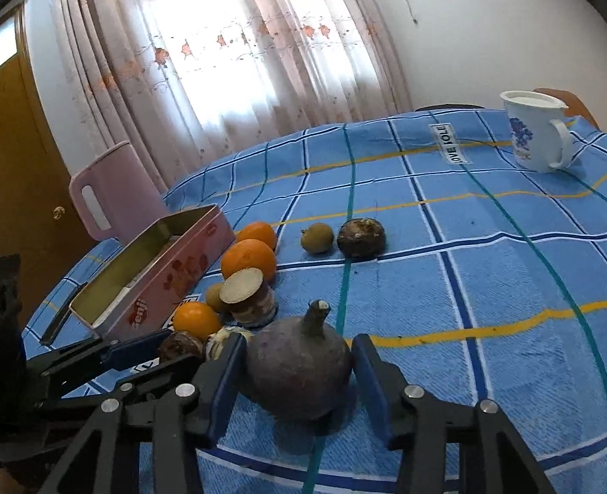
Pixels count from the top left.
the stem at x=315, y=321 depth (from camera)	0.098 m
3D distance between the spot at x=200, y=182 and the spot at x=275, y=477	0.559 m
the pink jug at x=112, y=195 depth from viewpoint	0.441 m
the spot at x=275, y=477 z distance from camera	0.087 m
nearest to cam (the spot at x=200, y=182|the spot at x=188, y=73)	The spot at x=200, y=182
